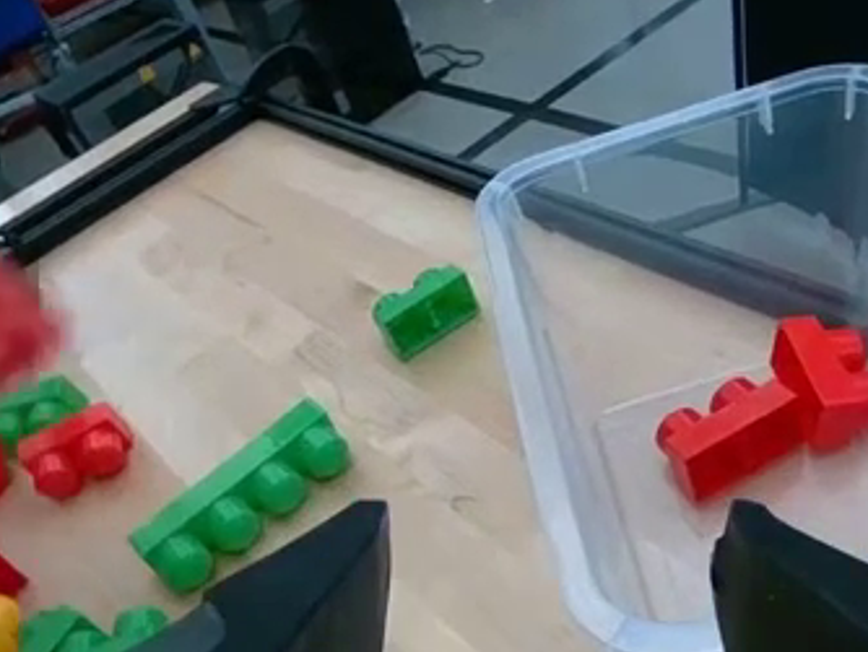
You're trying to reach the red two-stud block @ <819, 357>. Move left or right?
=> Right.
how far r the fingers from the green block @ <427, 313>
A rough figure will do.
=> 17 inches.
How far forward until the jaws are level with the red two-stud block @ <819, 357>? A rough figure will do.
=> 11 inches.
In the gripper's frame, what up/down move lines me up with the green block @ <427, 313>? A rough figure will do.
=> Down by 4 inches.
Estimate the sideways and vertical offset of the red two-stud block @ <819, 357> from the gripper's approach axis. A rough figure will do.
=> Right by 6 inches; down by 3 inches.
